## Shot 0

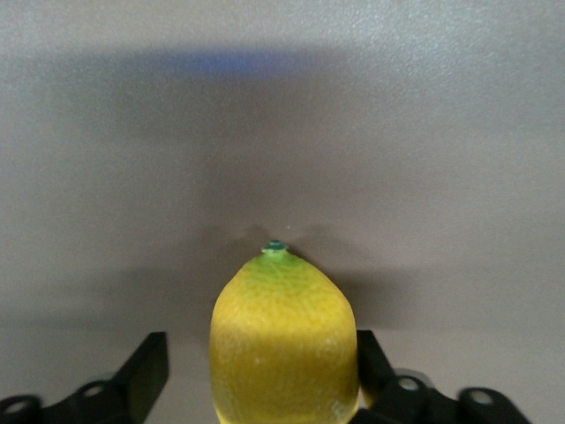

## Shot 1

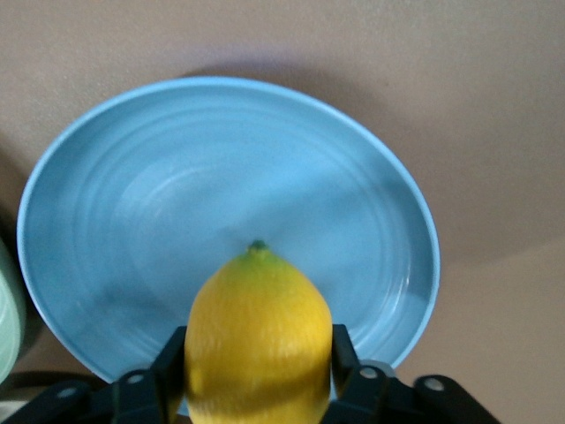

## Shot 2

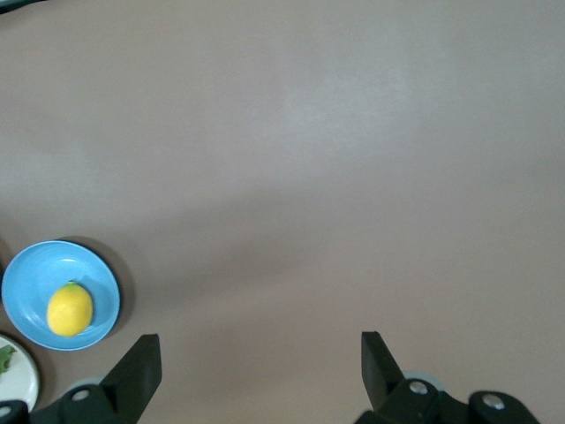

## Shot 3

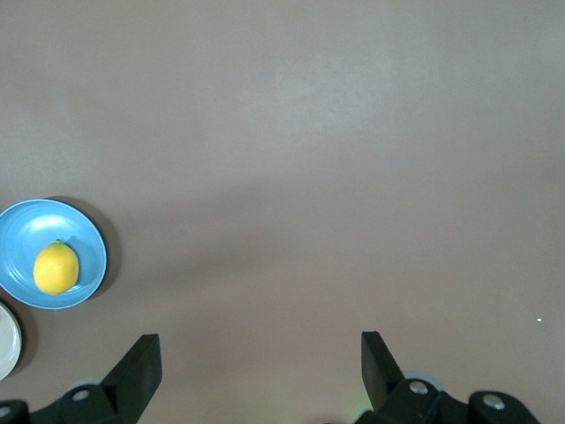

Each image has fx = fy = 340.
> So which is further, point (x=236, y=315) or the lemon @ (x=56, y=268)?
point (x=236, y=315)
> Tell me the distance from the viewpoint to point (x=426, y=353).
677mm
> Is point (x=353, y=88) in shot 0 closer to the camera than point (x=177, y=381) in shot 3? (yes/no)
yes
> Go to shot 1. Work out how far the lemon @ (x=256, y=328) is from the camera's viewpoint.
113mm
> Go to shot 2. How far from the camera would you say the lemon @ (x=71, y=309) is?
543mm
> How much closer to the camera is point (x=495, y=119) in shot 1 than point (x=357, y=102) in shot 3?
429mm
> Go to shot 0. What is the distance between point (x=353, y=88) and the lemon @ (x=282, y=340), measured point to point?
92mm
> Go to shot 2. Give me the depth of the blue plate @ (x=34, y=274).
586mm
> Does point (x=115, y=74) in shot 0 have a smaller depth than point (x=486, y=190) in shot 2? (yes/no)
yes
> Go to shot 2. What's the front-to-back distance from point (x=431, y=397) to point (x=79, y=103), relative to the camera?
451mm
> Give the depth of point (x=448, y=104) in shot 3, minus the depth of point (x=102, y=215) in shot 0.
434mm
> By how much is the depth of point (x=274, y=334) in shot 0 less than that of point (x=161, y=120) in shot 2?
438mm
